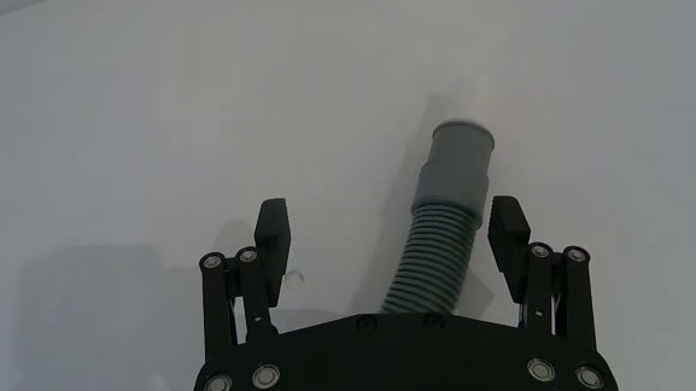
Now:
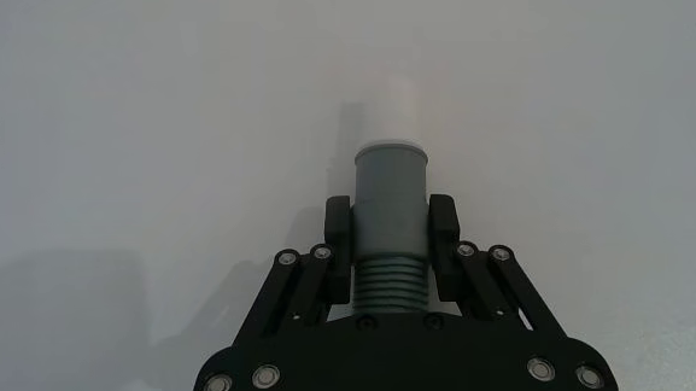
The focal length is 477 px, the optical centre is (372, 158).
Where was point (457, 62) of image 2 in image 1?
[537, 83]
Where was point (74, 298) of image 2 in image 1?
[189, 218]
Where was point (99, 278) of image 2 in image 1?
[211, 206]
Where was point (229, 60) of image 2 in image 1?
[342, 56]
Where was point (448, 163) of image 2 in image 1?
[516, 164]
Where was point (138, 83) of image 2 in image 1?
[264, 63]
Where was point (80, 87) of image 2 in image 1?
[218, 60]
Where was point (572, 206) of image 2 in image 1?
[623, 216]
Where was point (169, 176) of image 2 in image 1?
[278, 138]
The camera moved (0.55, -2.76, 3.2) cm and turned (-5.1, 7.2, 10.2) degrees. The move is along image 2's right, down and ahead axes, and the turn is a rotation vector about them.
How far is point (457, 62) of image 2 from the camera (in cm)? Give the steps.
Match in image 1: (537, 83)
Lens distortion: small
Corrected for the turn = (537, 83) rotated by (5.1, -7.2, -10.2) degrees = (456, 19)
Shift in y = 19 - 62 = -43 px
Pixels from centre = 19 - 158 = -139 px
Depth = (focal length * move down - pixels from centre * move ahead) / shift = (477 * (-2.76) - (-139) * 3.2) / (-43) = (-1316.52 - (-444.8)) / (-43) = -871.72 / (-43) = 20.3 cm
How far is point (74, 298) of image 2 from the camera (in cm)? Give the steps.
Match in image 1: (189, 218)
Lens distortion: small
Corrected for the turn = (189, 218) rotated by (5.1, -7.2, -10.2) degrees = (130, 216)
Shift in y = 216 - 298 = -82 px
Pixels from centre = 216 - 158 = 58 px
Depth = (focal length * move down - pixels from centre * move ahead) / shift = (477 * (-2.76) - 58 * 3.2) / (-82) = (-1316.52 - 185.6) / (-82) = -1502.12 / (-82) = 18.3 cm
